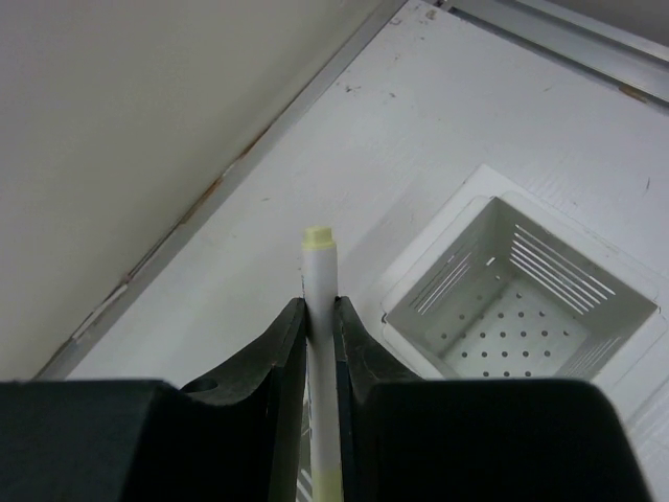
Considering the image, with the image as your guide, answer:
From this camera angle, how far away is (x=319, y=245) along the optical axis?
149 millimetres

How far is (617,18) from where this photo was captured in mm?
334

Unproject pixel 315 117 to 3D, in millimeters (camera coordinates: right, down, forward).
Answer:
(-21, -131, 397)

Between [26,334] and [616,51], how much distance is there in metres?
0.588

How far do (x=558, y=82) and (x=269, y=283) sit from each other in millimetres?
287

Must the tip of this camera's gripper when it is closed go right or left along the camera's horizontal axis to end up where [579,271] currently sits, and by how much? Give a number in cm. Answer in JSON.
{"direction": "right", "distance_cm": 11.1}

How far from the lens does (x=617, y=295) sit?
16.8cm

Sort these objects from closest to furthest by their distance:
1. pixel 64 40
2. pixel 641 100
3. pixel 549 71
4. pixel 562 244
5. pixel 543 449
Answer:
1. pixel 543 449
2. pixel 562 244
3. pixel 64 40
4. pixel 641 100
5. pixel 549 71

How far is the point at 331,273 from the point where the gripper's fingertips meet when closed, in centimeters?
1.3

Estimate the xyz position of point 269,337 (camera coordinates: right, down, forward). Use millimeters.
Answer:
(-17, 21, 104)

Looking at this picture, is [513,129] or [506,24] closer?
[513,129]

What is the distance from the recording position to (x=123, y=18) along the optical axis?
287mm

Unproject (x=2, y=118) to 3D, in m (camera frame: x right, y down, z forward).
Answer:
(-0.228, -0.092, 0.279)

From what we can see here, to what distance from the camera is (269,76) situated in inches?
15.70

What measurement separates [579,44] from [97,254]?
47.2 cm

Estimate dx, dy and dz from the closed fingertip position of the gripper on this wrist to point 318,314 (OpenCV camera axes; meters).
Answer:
(-0.001, 0.002, -0.001)

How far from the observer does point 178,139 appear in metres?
0.378

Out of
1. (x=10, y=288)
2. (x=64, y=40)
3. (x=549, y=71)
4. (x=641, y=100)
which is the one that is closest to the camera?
(x=64, y=40)

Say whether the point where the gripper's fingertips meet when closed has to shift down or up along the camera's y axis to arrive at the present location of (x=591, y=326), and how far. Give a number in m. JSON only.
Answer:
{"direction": "down", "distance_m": 0.022}

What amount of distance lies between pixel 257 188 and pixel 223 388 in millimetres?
342

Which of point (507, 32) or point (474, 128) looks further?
point (507, 32)

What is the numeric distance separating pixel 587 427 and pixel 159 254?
444 millimetres

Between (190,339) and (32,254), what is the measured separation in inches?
6.09

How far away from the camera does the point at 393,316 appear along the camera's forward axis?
186 mm

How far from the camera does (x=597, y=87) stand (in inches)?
12.21

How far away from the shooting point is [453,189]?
32.6 cm

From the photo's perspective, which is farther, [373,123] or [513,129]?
[373,123]
